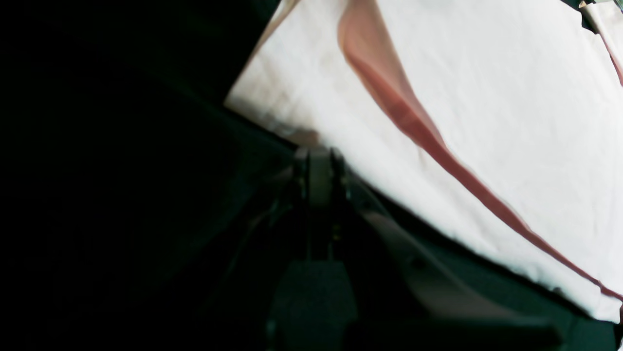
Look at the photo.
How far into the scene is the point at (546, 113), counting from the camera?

Around 28.5 centimeters.

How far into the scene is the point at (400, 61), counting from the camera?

Around 20.8 centimeters.

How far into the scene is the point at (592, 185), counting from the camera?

Around 29.7 centimeters.

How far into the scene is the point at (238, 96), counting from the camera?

Around 14.8 centimeters.

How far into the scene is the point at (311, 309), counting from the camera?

Around 15.0 centimeters.

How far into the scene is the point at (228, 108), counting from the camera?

Around 14.8 centimeters.

